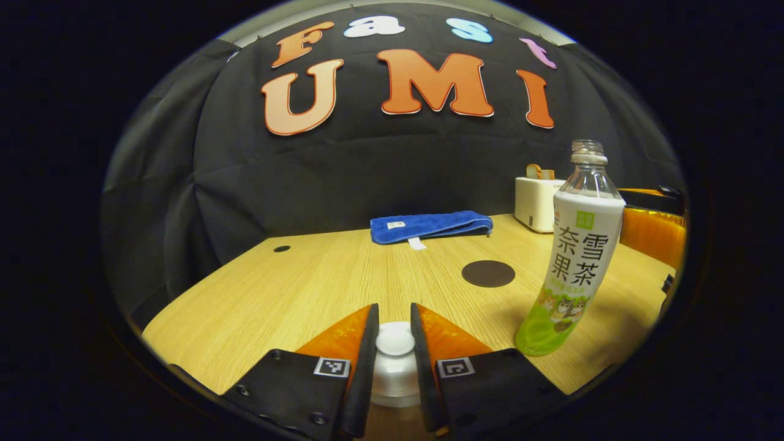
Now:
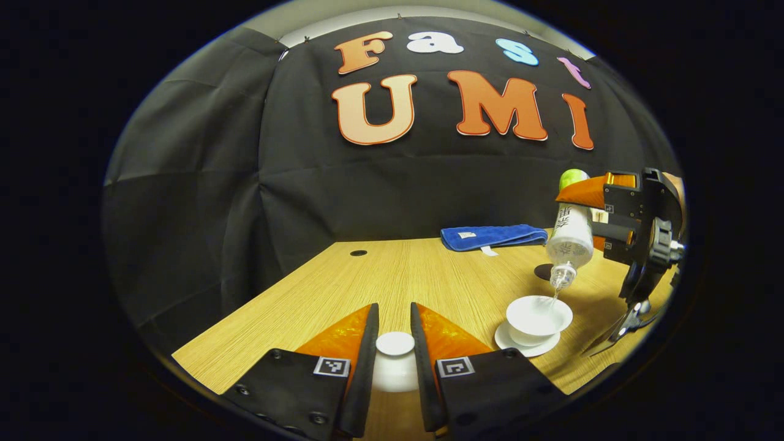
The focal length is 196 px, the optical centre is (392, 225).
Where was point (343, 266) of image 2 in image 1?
[262, 263]
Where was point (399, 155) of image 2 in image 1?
[321, 142]
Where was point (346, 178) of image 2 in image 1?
[270, 171]
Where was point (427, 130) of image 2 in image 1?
[350, 113]
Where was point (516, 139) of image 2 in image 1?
[454, 117]
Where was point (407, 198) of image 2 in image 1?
[329, 188]
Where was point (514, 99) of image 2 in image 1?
[453, 74]
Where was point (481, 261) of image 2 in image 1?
[401, 256]
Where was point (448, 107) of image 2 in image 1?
[374, 87]
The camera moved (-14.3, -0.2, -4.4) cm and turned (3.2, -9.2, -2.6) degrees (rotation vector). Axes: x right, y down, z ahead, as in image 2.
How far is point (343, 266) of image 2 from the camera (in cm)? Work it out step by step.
In image 1: (262, 263)
Lens distortion: too large to triangulate
Estimated depth: about 51.1 cm
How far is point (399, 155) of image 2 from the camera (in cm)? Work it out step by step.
In image 1: (321, 142)
Lens distortion: too large to triangulate
Estimated depth: about 60.6 cm
